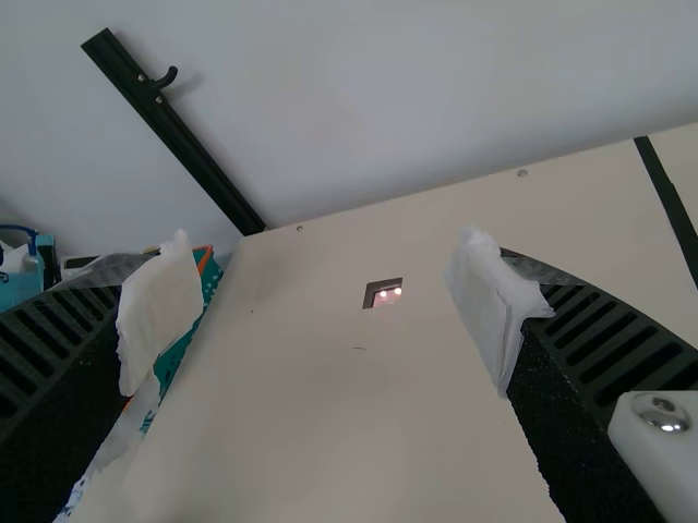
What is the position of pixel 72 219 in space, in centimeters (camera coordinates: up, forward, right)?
(11.1, 113.4, -74.3)

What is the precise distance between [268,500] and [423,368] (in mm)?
253

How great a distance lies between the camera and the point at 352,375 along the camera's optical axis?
0.59 m

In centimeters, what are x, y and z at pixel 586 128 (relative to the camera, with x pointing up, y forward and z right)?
(21.5, 68.6, 38.2)

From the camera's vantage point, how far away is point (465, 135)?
739 mm

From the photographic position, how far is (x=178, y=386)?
737mm

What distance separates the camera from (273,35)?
67.7 cm

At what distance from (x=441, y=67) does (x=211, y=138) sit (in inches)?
18.25

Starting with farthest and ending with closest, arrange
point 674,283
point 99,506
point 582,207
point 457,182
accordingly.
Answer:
point 457,182 → point 99,506 → point 582,207 → point 674,283

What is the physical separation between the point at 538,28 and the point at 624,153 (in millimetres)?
219

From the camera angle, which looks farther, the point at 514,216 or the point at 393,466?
the point at 514,216

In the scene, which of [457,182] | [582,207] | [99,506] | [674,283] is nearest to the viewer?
[674,283]

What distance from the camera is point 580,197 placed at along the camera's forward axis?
60.3cm

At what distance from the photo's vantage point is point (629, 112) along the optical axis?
0.66m

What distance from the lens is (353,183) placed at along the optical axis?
864 millimetres

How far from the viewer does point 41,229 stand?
1.20 metres

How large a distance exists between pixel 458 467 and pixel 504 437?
58 millimetres

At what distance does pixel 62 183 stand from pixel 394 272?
2.854 feet

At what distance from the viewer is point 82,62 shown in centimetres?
77.0

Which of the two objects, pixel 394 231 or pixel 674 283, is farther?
pixel 394 231

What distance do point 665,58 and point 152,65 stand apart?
812 millimetres

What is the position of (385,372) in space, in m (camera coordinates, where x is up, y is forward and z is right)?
(-0.148, 0.568, 0.047)

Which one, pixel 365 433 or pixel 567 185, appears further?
pixel 567 185
